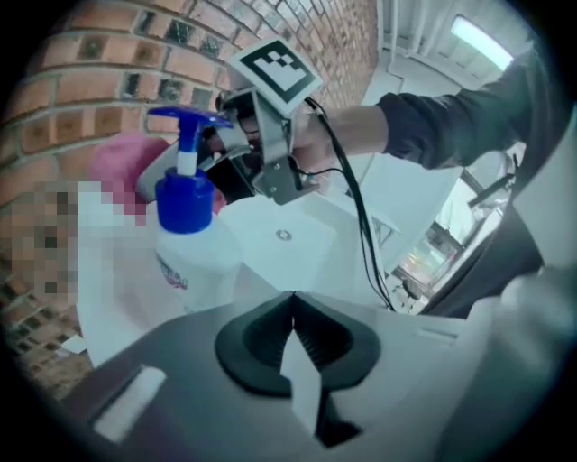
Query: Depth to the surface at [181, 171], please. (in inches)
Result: roughly 2.3 inches
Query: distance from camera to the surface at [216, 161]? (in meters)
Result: roughly 0.109 meters
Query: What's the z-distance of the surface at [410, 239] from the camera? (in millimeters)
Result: roughly 1467 millimeters
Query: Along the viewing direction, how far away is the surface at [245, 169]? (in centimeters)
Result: roughly 13.1 centimeters
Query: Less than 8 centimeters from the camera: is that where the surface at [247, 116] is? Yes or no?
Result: no
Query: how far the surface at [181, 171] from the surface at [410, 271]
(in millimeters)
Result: roughly 3016 millimeters
